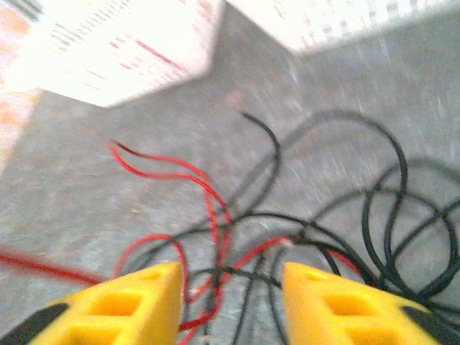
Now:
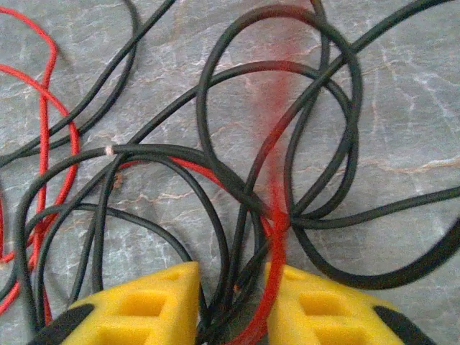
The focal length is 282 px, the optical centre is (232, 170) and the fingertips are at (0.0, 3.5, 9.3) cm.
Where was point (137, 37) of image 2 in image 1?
[277, 155]
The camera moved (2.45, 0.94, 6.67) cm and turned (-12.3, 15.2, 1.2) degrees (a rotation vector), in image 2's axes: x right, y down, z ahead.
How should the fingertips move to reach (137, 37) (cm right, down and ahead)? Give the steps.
In image 1: (277, 155)
Lens distortion: small
Corrected for the turn = (277, 155) rotated by (12.3, -15.2, -1.2) degrees = (201, 92)
Shift in x = 201 - 137 = 64 px
Pixels from centre = 201 - 232 = -31 px
Depth = (focal length * move right - pixels from centre * move ahead) / shift = (282 * 2.45 - (-31) * 6.67) / 64 = (690.9 - (-206.77)) / 64 = 897.67 / 64 = 14.0 cm
Right of the camera = (x - centre x) * depth / focal length = (137 - 232) * 14.0 / 282 = -4.7 cm
Down from the camera = (y - centre y) * depth / focal length = (37 - 170) * 14.0 / 282 = -6.6 cm
From the fingertips = (right, down, depth) - fingertips = (-4.7, -6.6, 14.0) - (0.0, 3.5, 9.3) = (-4.7, -10.1, 4.7) cm
Between the fingers? no
